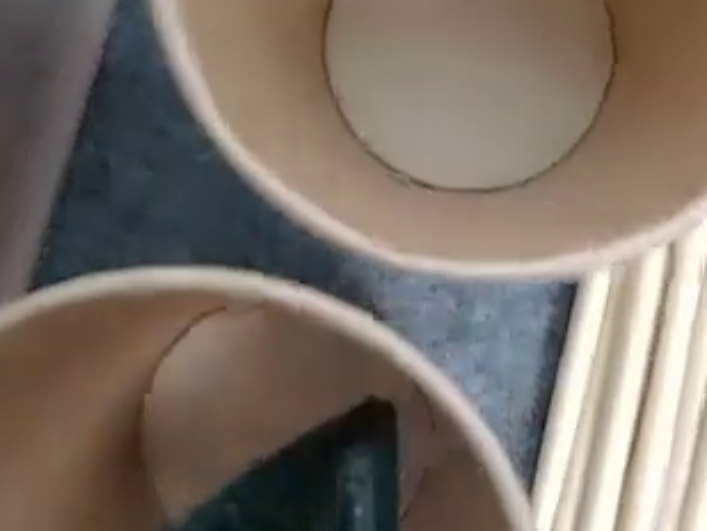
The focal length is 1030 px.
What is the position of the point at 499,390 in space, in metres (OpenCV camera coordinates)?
(0.028, 0.024, 0.195)

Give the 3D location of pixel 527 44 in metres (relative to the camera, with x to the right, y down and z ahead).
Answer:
(0.033, -0.042, 0.193)

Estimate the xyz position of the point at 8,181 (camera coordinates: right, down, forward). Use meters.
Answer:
(-0.058, -0.014, 0.183)

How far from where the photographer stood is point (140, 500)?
0.626ft

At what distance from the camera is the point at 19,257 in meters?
0.196

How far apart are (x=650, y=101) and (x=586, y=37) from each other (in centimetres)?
3.3

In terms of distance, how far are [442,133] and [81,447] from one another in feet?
0.274

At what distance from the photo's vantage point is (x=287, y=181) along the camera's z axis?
111 mm

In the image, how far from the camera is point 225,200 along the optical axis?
7.79 inches

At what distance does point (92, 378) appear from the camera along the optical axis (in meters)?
0.161

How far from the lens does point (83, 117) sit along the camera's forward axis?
20.0 centimetres

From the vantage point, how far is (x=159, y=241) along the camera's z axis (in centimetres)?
19.9

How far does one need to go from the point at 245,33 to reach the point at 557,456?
0.097 meters

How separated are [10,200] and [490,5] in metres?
0.093

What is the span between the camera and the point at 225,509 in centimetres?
11.0

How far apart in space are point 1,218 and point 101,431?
1.61 inches

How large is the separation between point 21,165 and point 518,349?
94mm

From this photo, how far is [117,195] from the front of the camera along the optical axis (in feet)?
0.654
